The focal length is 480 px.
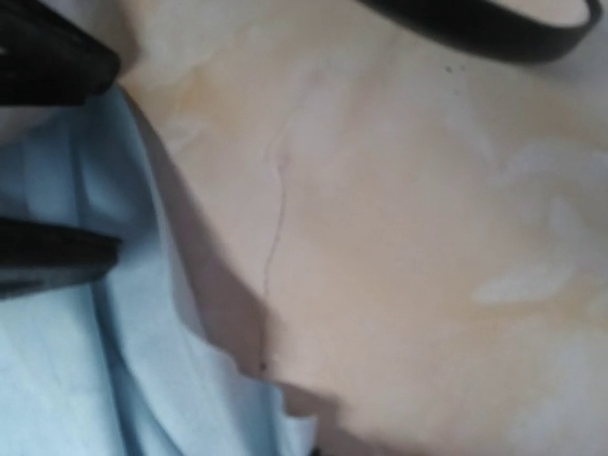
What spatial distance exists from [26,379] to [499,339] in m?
0.11

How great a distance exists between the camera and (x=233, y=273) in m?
0.10

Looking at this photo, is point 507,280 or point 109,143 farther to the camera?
point 109,143

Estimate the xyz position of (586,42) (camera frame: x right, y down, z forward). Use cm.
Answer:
(6.2, -4.0, 9.2)

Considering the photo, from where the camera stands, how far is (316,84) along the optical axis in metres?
0.10

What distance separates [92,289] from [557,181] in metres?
0.11

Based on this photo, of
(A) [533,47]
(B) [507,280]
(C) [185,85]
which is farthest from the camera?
(C) [185,85]

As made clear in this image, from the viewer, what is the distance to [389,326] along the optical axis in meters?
0.10

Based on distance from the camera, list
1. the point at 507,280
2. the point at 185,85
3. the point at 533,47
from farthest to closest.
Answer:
1. the point at 185,85
2. the point at 507,280
3. the point at 533,47

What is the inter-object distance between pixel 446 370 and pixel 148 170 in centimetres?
7.9

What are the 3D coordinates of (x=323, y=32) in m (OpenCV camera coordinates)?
(0.005, -0.045, 0.106)

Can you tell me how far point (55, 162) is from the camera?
0.12 meters

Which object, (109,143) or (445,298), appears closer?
(445,298)

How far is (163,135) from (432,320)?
7.4cm

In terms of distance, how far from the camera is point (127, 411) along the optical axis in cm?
10.3

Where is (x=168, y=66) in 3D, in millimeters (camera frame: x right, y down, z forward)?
(-32, -40, 114)

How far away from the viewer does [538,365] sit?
88 mm

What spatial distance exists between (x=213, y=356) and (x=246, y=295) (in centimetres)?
1.5

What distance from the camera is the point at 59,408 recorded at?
0.11 meters

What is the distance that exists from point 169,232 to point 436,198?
0.06m

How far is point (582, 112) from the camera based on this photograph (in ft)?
0.30

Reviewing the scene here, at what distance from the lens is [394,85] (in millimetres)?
101
